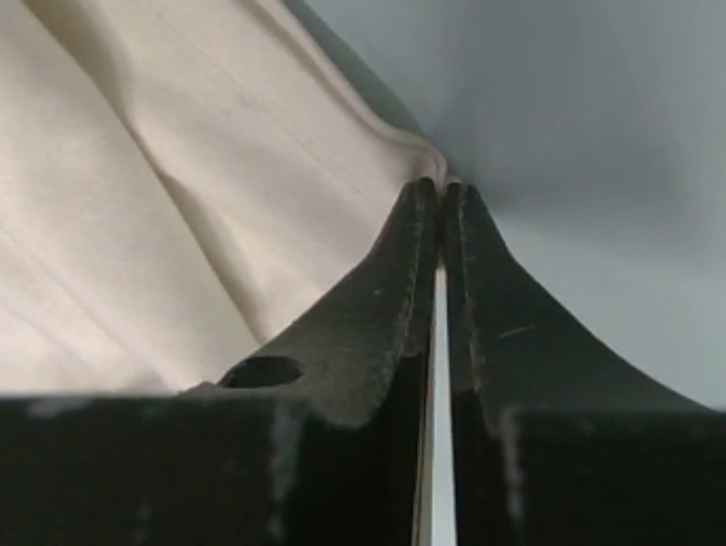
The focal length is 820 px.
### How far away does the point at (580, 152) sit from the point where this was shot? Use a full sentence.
The point at (580, 152) appears at a camera distance of 12 centimetres.

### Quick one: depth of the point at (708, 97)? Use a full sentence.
From the look of it, the point at (708, 97) is 11 centimetres from the camera.

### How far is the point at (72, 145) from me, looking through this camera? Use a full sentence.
The range from the camera to the point at (72, 145) is 17 centimetres.

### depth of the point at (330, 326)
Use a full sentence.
The point at (330, 326) sits 9 centimetres from the camera.

